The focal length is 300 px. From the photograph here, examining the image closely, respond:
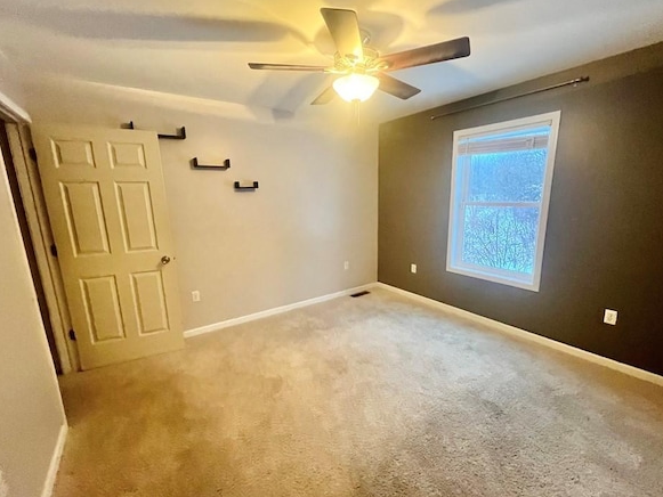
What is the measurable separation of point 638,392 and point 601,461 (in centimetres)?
92

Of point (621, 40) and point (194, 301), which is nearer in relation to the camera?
point (621, 40)

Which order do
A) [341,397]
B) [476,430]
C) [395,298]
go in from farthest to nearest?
[395,298] → [341,397] → [476,430]

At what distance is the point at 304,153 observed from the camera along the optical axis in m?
3.65

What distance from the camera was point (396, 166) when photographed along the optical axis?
405 centimetres

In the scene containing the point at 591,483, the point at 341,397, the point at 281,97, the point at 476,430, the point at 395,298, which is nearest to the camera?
the point at 591,483

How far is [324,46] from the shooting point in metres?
1.97

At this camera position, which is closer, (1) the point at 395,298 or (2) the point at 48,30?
(2) the point at 48,30

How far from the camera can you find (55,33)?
5.79 feet

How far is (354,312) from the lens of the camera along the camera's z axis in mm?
3676

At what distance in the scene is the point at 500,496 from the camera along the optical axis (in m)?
1.44

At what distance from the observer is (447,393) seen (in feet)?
7.18

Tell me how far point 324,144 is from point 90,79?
2273 mm

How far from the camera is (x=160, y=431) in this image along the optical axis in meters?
1.90

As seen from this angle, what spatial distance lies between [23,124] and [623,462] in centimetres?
438

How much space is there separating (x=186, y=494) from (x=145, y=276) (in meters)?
1.87

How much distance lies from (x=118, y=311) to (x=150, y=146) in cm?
148

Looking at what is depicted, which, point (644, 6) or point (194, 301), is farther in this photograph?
point (194, 301)

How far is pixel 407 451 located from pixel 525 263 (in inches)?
86.8

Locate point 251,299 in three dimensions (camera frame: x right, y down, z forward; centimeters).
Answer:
(-93, 59, 354)

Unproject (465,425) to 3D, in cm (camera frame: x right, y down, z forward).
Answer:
(83, 111, 188)

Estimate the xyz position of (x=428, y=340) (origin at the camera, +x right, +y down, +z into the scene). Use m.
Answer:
(0.95, 0.90, 2.97)

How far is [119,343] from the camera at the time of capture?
8.97 feet
